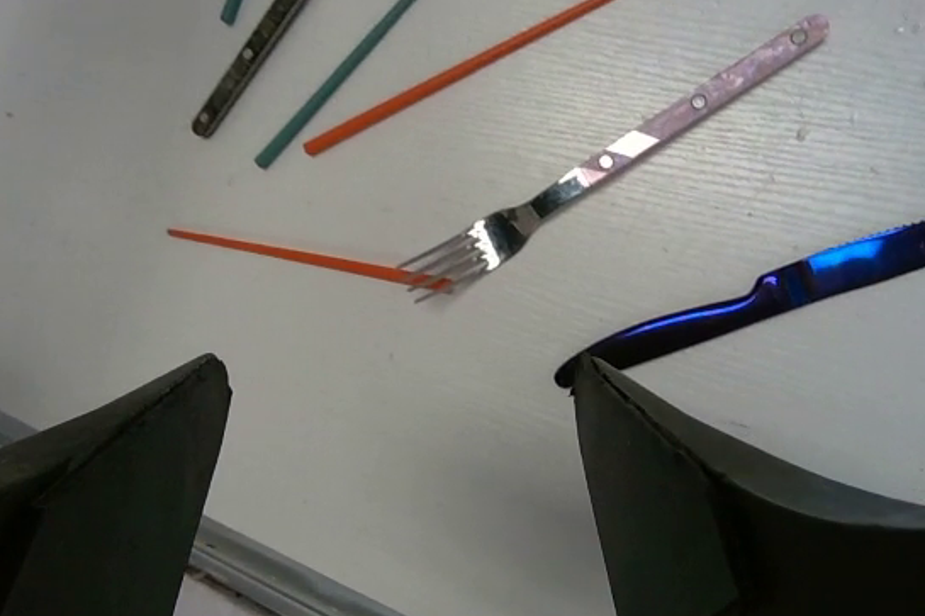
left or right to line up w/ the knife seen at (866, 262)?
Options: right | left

right

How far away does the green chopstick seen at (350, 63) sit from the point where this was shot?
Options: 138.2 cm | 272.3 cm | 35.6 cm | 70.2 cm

35.6 cm

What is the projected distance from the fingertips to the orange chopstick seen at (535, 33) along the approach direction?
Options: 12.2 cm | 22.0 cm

22.0 cm

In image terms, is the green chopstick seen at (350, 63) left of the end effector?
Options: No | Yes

Yes

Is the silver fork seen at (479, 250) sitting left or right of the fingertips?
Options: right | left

right

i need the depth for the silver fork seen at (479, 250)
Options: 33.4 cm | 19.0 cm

33.4 cm

